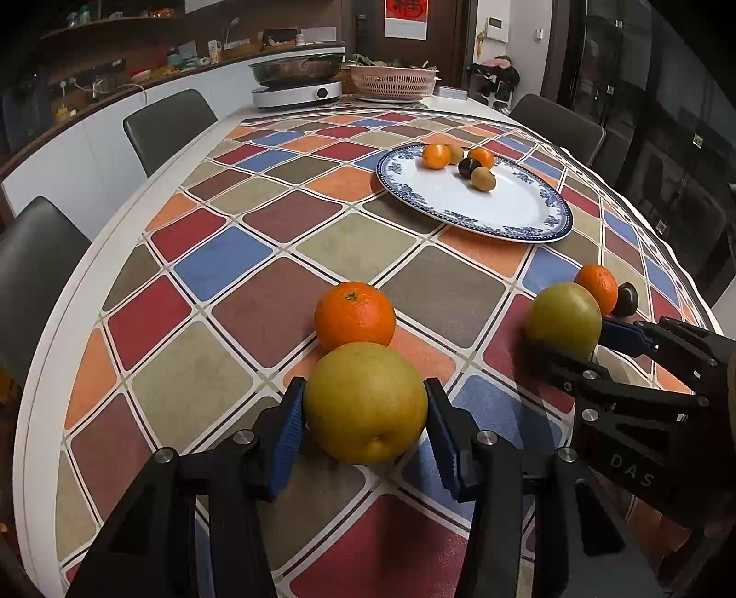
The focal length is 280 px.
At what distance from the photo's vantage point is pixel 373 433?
0.280 ft

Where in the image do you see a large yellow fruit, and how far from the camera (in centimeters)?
(366, 414), 8.4 centimeters

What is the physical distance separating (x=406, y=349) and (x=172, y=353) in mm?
142

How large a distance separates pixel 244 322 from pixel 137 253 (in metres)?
0.171

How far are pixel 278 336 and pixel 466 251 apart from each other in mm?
147

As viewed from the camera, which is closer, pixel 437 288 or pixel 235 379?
pixel 235 379

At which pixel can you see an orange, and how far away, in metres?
[354, 315], 0.127 metres

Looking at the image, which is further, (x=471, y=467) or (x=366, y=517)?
(x=366, y=517)

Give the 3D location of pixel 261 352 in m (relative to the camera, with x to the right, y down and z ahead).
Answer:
(-0.057, 0.021, 0.148)

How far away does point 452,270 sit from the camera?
189 mm

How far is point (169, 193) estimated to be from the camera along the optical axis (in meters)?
0.287

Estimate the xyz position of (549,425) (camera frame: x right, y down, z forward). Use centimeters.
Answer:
(9.9, 6.0, 12.0)

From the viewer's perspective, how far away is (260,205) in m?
0.243

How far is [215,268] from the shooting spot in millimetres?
191

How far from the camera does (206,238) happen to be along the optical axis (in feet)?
0.708

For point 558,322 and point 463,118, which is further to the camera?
point 463,118

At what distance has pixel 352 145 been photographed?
34.6 cm

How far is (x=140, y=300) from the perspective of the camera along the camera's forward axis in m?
0.172
